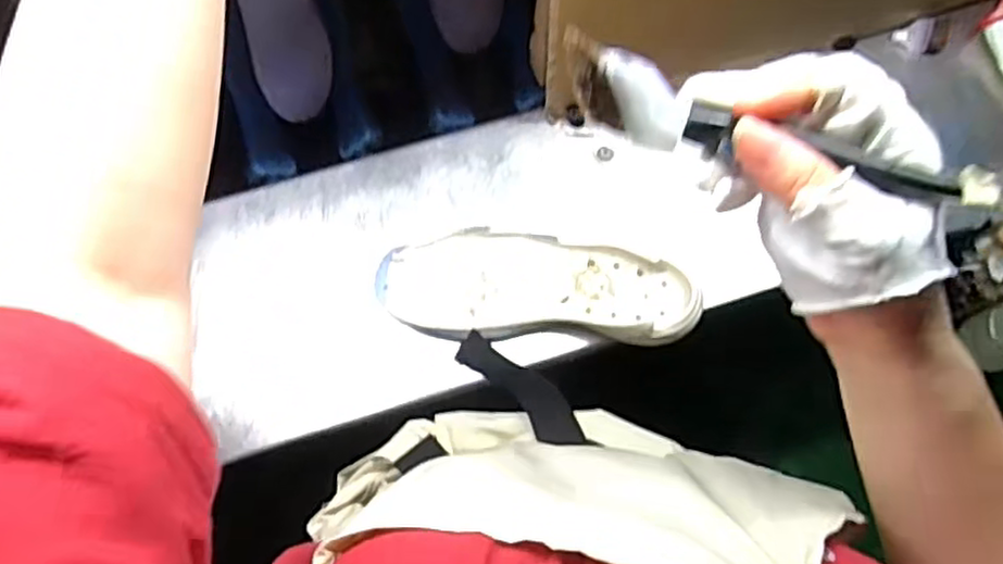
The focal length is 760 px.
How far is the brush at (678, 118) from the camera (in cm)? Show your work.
Edge pixels: (567, 48), (1002, 199)
Actual span across the view ≈ 17.5 cm
Span in the image = √((1002 - 567)² + (199 - 48)²) = 460 px
Distance from the camera = focal length × actual span / span in the image = 760 × 17.5 / 460 = 28.9 cm
